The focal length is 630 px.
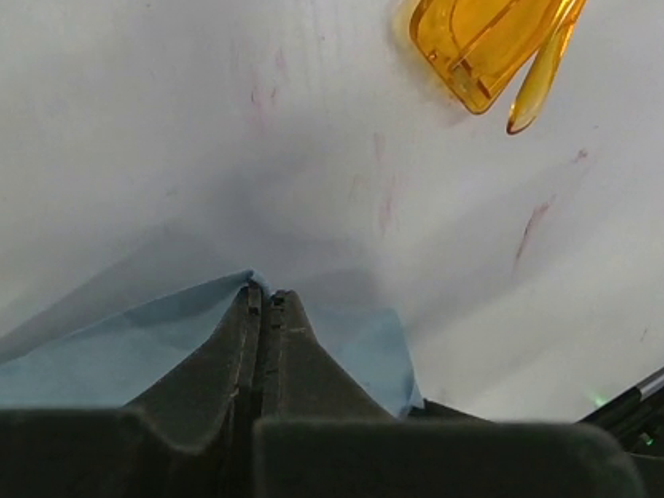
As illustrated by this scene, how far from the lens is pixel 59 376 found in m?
0.171

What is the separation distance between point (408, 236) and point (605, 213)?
107mm

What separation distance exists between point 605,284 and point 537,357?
0.047 meters

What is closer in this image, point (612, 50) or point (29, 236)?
point (29, 236)

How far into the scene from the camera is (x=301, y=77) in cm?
16.4

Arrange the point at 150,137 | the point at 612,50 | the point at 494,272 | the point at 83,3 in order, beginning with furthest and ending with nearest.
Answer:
the point at 494,272 → the point at 612,50 → the point at 150,137 → the point at 83,3

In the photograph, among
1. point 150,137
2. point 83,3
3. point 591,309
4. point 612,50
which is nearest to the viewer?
point 83,3

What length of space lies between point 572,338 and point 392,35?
0.651 feet

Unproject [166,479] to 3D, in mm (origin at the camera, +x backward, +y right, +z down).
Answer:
(-43, -12, 16)

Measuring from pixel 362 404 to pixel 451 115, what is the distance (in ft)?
0.448

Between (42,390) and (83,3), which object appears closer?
(83,3)

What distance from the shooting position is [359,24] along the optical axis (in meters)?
0.165

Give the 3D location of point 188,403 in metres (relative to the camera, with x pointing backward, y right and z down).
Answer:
(-0.081, -0.019, 0.020)

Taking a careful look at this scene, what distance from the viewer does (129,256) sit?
164mm

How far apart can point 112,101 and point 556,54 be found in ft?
0.398

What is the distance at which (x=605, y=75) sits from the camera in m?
0.226

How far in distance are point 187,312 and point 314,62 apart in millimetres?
80

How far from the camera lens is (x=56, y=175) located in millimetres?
143

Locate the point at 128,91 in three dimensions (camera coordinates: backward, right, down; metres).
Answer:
(-0.142, -0.048, -0.037)

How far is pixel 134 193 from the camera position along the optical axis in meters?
0.156

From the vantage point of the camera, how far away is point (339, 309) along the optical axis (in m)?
0.216

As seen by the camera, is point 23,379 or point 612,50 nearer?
point 23,379

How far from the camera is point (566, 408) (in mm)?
345
